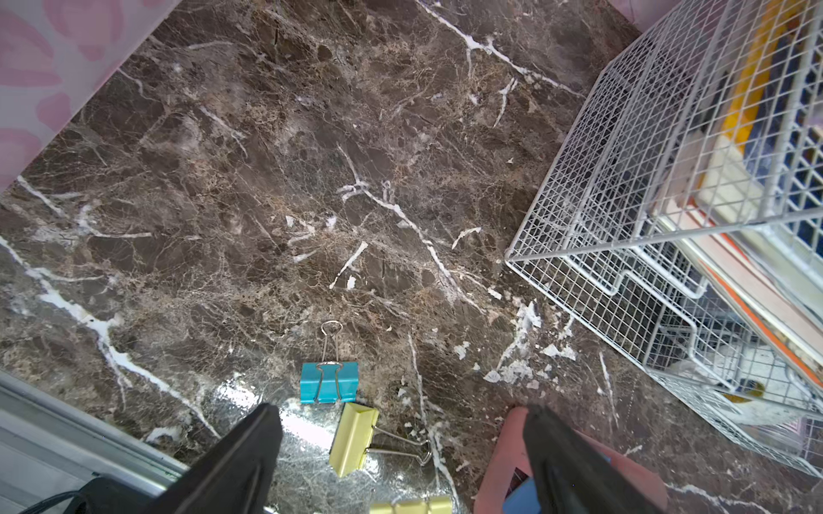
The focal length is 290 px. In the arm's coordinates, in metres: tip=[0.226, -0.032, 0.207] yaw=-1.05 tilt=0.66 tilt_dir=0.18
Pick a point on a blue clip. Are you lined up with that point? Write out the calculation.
Blue clip: pixel (318, 391)
Going straight down, the gripper lands at: (352, 341)
Offset right in the image ≈ -0.030 m
Offset up in the image ≈ -0.037 m
Image right, in the arm's axes = (cos(yaw), sin(yaw)) = (cos(-1.05), sin(-1.05)) = (0.498, -0.867)
Image up, in the arm's axes = (-sin(yaw), cos(yaw)) = (0.867, 0.498)
Move = offset right × image right + offset up × image up = -0.030 × (0.498, -0.867) + (-0.037) × (0.867, 0.498) = (-0.047, 0.008) m
Goal = tip + move = (0.226, -0.032) + (-0.047, 0.008) = (0.179, -0.024) m
Distance to move = √((-0.047)² + 0.008²) = 0.048 m
Lined up (within 0.02 m)? 0.048 ≥ 0.02, so no
